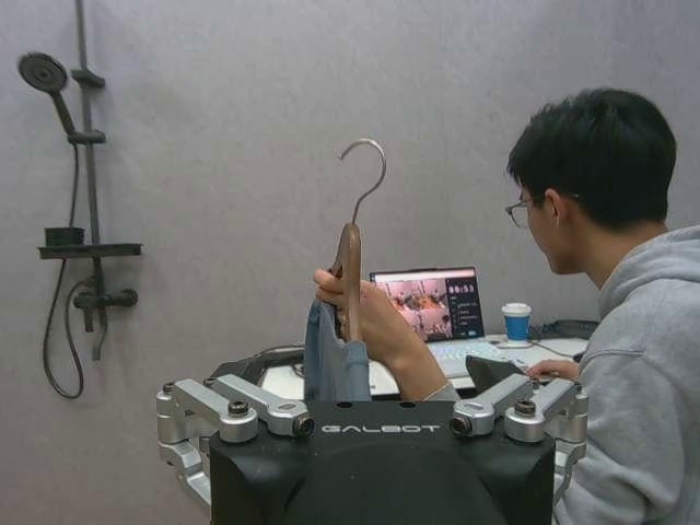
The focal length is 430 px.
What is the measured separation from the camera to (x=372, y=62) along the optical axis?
145.4cm

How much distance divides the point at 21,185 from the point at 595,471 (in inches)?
67.08

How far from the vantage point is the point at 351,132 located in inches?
57.41

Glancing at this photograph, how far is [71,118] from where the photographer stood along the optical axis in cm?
138.9

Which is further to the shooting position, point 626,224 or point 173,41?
point 173,41

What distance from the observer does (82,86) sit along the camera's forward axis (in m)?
1.35

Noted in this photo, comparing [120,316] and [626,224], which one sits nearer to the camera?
[626,224]

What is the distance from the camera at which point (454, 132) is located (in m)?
1.49

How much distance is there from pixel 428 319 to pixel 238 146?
842mm

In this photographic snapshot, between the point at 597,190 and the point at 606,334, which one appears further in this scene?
the point at 597,190

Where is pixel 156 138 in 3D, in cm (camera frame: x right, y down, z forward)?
(-63.0, -42.7, 142.1)

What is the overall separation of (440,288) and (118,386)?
3.691ft

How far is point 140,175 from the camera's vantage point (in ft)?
4.67

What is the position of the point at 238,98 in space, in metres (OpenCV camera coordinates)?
(-0.360, -0.561, 1.432)

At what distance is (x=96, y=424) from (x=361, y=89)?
1.46m

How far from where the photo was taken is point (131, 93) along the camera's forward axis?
4.623 ft

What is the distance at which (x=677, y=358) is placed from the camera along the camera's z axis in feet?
1.39
